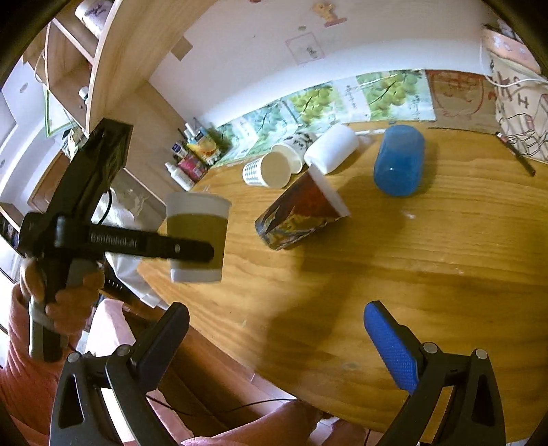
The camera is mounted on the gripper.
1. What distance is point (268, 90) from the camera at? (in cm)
Roughly 45.2 centimetres.
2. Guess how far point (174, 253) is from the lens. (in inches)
Roughly 5.8 inches.
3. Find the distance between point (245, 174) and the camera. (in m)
Roughly 0.413 metres.
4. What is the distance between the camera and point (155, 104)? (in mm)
Roughly 556 millimetres.
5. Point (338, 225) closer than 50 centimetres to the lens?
Yes.
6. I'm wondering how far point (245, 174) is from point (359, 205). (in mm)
Roughly 240 millimetres.
